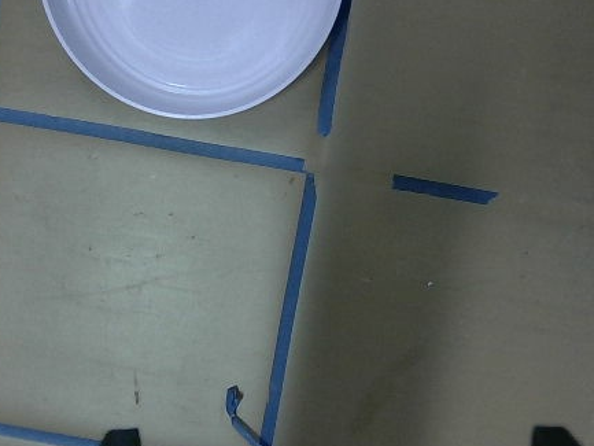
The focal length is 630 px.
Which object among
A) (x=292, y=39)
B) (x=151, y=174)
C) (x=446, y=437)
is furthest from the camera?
(x=446, y=437)

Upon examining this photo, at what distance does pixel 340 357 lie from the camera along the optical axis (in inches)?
18.79

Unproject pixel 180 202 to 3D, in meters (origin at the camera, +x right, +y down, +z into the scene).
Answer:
(-0.084, -0.015, 0.458)

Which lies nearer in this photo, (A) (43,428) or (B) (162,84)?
(B) (162,84)

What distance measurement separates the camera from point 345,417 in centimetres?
48.6

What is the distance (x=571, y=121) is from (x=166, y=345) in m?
0.333

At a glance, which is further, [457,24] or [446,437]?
[446,437]

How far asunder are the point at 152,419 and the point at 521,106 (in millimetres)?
356

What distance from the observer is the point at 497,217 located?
1.492 ft

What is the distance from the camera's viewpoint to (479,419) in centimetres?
48.4

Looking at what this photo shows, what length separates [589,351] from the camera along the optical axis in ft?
1.549

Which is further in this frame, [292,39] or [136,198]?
[136,198]

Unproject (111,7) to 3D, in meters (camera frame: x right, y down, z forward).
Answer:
(-0.126, -0.146, 0.425)

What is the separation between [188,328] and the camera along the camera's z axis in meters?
0.476

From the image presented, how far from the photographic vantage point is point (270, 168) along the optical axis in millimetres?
452

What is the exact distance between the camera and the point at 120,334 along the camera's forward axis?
1.567 feet

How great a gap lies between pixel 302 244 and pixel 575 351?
0.217m

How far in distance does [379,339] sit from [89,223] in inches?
9.03

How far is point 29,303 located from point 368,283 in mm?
253

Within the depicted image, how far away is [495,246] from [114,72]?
294 millimetres

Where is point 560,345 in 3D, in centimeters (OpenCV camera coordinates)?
(19.4, 9.0, 47.2)

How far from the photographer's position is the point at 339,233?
1.507ft

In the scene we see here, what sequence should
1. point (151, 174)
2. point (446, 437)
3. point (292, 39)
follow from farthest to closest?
point (446, 437) > point (151, 174) > point (292, 39)
